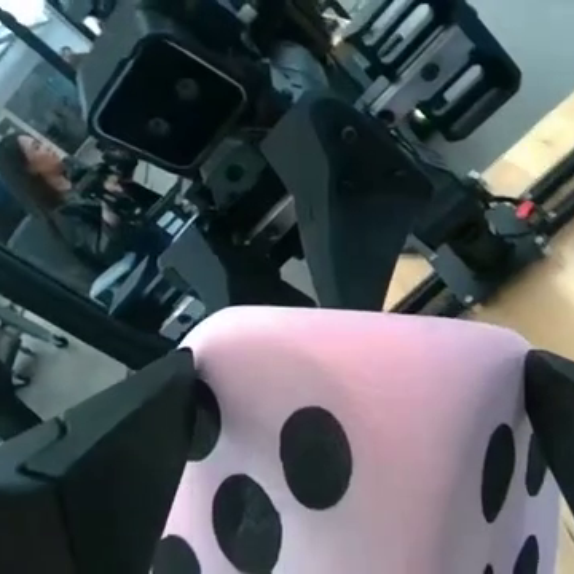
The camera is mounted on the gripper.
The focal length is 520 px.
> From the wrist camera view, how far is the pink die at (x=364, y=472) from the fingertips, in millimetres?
23 millimetres.
